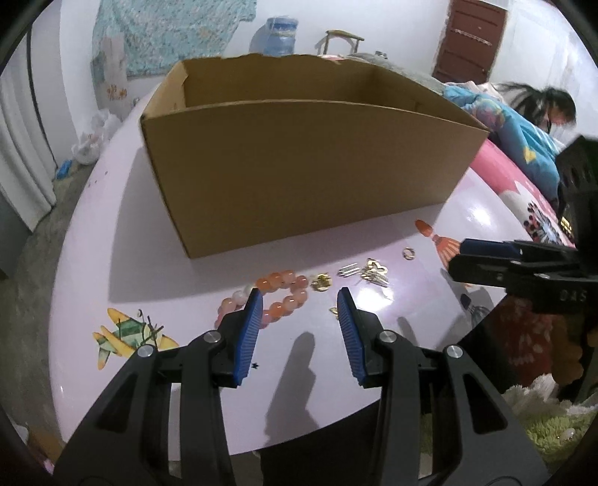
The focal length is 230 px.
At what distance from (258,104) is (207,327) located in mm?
132

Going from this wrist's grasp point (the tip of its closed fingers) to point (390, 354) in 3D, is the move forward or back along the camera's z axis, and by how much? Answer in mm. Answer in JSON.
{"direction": "back", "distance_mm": 62}

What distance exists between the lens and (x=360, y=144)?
12.9 cm

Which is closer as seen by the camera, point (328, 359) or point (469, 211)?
point (328, 359)

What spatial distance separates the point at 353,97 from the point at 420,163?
0.229 meters

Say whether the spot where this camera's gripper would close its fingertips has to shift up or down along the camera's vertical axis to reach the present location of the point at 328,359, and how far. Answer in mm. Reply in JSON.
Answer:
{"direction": "down", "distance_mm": 43}

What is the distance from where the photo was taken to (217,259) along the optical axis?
0.165 m

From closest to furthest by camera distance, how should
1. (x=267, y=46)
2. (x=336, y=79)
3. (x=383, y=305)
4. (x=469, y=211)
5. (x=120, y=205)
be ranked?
(x=383, y=305) → (x=120, y=205) → (x=469, y=211) → (x=336, y=79) → (x=267, y=46)

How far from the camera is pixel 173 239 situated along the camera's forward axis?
6.66 inches

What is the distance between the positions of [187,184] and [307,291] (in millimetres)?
106

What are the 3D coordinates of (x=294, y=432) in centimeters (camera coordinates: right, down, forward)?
(-0.4, 11.5, 9.9)

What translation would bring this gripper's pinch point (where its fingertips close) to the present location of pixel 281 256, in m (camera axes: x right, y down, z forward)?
(-0.014, -0.021, 0.045)

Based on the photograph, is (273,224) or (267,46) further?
(267,46)

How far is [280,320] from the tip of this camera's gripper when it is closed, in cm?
2.7

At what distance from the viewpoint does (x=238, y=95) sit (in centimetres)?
25.8

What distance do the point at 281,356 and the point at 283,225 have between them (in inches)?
3.64

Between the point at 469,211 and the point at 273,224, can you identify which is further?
the point at 469,211

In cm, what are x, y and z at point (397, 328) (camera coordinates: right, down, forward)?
(7.1, 6.6, 14.9)

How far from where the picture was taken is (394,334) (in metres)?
0.077

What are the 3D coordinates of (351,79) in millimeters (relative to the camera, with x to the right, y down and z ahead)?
(80, -250, 292)

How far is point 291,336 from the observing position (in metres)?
0.138

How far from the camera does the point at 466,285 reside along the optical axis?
0.179 m

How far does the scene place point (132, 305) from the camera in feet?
0.421

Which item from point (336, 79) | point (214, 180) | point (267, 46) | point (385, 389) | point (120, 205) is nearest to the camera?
point (385, 389)

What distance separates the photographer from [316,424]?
0.104 m

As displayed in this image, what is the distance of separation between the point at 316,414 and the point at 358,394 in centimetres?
3.0

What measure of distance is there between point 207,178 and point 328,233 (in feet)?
0.377
